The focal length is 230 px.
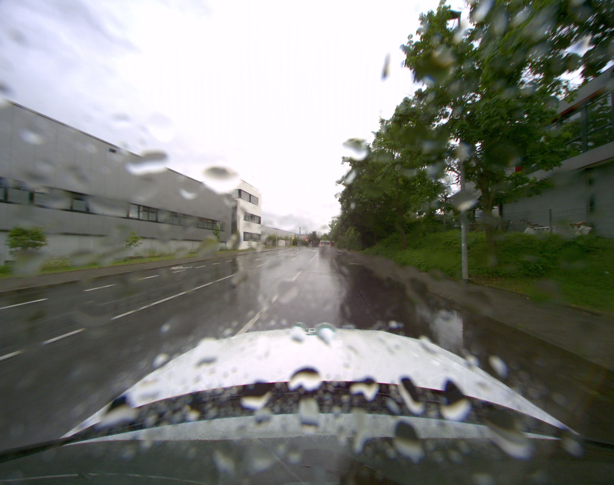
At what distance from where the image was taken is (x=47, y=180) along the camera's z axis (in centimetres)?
1492

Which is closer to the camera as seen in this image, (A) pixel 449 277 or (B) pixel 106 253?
(A) pixel 449 277

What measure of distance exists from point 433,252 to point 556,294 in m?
8.62

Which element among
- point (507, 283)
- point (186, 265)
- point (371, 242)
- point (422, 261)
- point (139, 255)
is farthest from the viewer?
point (371, 242)

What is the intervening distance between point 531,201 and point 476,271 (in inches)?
380

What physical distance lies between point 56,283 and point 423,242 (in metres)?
19.0

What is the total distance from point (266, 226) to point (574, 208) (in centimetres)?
6221

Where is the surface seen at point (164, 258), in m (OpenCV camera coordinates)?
(-11.67, 1.32, 18.22)

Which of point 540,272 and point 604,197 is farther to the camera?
point 604,197

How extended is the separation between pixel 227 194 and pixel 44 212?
2171cm

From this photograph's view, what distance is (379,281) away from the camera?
9404 millimetres

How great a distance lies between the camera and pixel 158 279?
30.6 feet

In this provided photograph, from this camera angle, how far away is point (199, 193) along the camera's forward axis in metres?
29.6

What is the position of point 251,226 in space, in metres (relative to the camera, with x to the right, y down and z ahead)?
(-11.79, -2.86, 45.20)

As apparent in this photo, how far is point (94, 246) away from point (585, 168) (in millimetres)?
30520

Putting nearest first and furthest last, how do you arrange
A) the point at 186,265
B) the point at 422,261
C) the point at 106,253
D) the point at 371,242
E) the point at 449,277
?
the point at 449,277, the point at 422,261, the point at 186,265, the point at 106,253, the point at 371,242

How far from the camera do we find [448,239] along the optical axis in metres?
13.8

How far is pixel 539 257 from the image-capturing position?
26.3ft

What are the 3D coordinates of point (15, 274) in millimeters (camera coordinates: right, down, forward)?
(-12780, 1419, 9927)

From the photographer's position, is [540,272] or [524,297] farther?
[540,272]

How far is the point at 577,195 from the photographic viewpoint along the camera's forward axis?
36.9 feet

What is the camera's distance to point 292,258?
2161 cm

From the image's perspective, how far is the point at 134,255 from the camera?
18893mm
